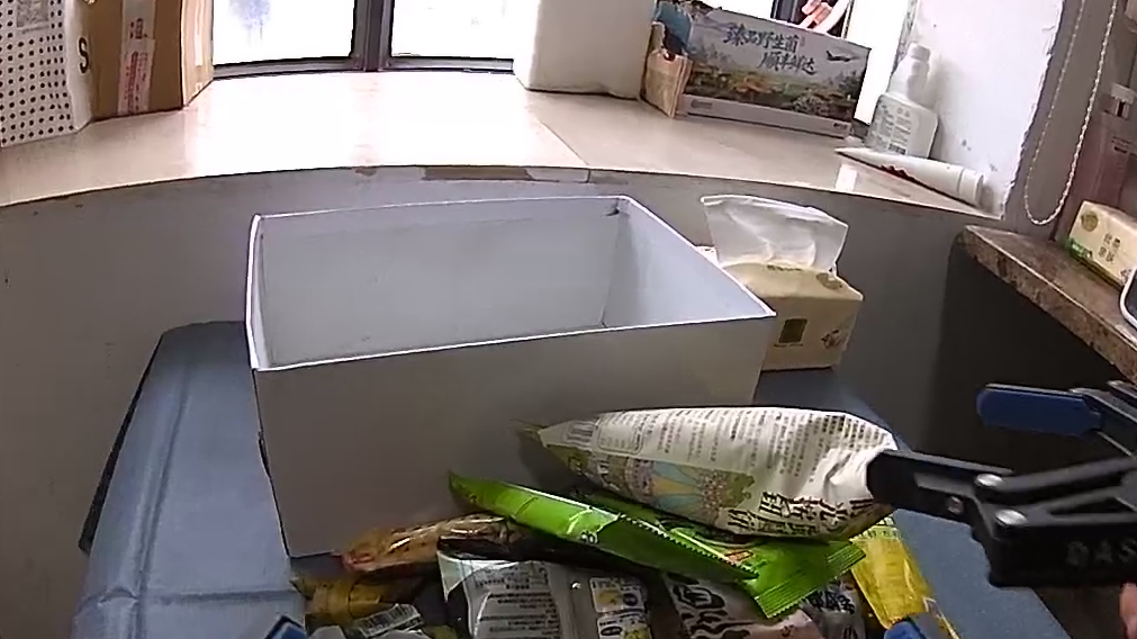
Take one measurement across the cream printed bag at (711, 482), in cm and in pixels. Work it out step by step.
True span ~ 5.6 cm
Endpoints: (709, 526), (717, 407)
Span in pixels = sqrt((717 - 709)**2 + (526 - 407)**2) = 119 px
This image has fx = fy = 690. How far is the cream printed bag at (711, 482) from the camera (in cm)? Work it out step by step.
Distance = focal length * true span / span in pixels = 690 * 5.6 / 119 = 32.5 cm
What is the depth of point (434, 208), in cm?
47.5
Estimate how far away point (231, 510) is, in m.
0.363
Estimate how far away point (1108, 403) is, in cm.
22.8
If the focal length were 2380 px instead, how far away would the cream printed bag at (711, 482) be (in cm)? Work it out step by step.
Distance = focal length * true span / span in pixels = 2380 * 5.6 / 119 = 112.0 cm
